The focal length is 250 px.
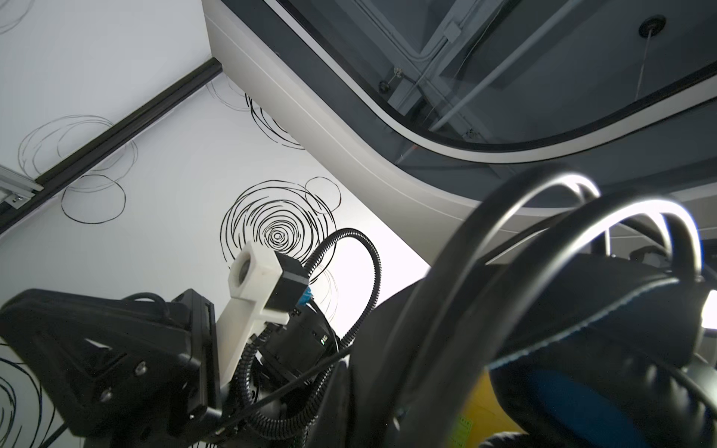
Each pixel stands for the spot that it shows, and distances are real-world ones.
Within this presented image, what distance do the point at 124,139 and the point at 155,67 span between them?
0.613 ft

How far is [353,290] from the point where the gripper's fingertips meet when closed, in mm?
694

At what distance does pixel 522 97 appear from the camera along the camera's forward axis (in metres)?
1.928

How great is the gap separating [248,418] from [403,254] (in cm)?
71.1

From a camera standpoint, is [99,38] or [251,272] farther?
[99,38]

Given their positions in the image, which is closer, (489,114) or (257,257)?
(257,257)

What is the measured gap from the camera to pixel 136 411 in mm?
150

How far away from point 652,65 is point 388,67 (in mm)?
1622

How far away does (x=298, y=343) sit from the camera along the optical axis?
0.791 ft

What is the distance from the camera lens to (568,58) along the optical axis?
5.393 feet

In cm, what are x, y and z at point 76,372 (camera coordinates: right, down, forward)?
(-15.6, 7.5, 13.9)

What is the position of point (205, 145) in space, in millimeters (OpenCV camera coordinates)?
(-426, -219, 710)

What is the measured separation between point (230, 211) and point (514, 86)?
219.6 centimetres

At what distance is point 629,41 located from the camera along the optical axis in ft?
4.773

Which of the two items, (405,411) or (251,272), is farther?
(251,272)

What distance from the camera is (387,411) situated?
2.51 inches

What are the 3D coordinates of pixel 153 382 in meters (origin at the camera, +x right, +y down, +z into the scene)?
(-0.120, 0.086, 0.148)

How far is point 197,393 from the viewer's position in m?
0.155

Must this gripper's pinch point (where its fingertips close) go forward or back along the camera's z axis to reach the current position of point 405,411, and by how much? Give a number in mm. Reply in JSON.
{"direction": "back", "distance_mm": 33}

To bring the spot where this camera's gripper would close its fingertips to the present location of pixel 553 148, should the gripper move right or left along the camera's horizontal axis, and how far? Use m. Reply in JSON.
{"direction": "right", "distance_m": 1.096}

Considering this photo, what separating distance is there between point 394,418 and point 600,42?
2.348m

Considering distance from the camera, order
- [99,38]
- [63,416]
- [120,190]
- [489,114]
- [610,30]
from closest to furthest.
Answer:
[63,416] → [99,38] → [120,190] → [610,30] → [489,114]

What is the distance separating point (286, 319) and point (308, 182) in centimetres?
64.6

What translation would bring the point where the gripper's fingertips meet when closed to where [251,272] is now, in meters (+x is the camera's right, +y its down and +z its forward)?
(-0.066, -0.024, 0.066)

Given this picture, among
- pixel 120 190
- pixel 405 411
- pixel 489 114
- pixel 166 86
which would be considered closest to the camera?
pixel 405 411

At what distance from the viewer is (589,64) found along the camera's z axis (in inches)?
63.33

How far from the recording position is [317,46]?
1794 millimetres
